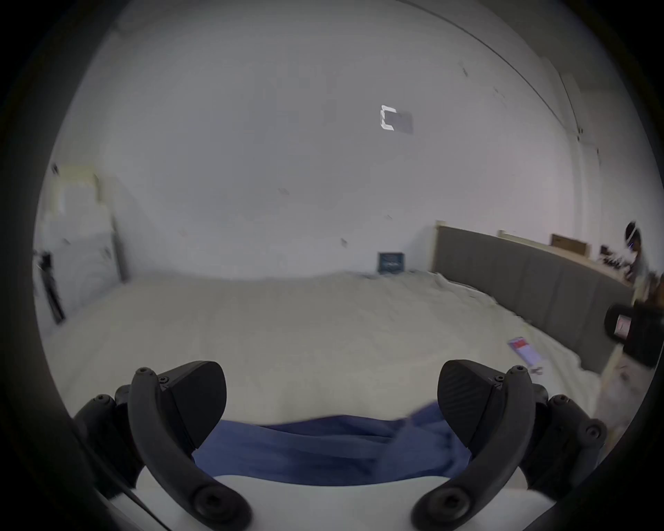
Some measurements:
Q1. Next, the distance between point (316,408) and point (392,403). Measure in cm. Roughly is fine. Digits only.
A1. 16

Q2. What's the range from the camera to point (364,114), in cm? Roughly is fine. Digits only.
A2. 92

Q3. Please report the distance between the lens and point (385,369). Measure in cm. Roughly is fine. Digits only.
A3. 42

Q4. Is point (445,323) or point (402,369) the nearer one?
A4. point (402,369)

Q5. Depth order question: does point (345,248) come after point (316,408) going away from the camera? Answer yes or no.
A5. yes

